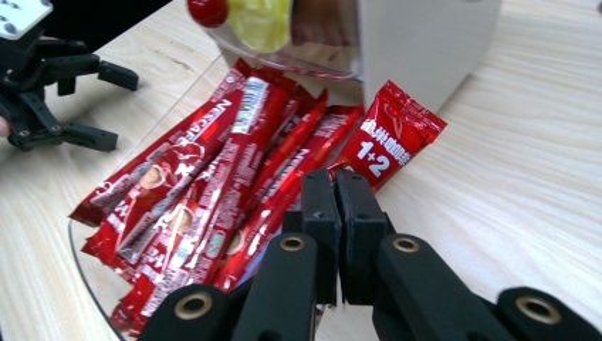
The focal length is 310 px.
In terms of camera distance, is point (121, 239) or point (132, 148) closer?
point (121, 239)

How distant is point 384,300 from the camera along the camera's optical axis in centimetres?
6.9

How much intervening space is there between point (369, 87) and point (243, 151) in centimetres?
7.1

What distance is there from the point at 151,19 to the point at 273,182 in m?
0.470

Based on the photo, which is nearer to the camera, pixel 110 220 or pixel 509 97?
pixel 110 220

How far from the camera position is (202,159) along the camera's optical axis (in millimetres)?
181

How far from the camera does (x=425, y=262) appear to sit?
0.205 feet

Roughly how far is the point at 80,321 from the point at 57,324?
0.061 feet

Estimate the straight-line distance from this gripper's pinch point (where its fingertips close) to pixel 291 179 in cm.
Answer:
4.0

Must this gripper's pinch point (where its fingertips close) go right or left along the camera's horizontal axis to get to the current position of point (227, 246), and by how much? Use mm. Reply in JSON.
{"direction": "left", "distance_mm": 46}

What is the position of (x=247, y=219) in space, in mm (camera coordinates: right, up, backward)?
(-27, -25, -159)

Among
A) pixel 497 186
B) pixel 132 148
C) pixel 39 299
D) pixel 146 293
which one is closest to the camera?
pixel 146 293

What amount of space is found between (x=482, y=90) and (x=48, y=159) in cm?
43.1

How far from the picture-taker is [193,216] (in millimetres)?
160

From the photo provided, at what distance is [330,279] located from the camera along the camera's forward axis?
7.6 centimetres

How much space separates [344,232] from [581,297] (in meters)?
0.160

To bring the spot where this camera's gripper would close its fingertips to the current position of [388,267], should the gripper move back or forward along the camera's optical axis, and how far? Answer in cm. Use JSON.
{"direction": "back", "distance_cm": 4.8}

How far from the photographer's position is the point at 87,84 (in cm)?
41.3

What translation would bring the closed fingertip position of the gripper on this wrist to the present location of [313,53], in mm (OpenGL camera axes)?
(-3, 59, -26)

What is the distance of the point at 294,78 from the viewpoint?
0.560 ft

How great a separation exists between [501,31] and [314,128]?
0.236 metres

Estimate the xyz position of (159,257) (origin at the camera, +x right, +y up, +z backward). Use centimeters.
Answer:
(-7.3, -4.6, -16.0)

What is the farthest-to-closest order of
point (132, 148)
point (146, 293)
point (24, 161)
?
point (24, 161) > point (132, 148) > point (146, 293)

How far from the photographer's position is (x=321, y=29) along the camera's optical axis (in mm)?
124

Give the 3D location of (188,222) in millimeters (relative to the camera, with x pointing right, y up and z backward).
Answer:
(-59, -27, -162)

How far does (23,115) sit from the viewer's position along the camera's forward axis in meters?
0.276

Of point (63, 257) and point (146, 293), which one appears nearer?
point (146, 293)
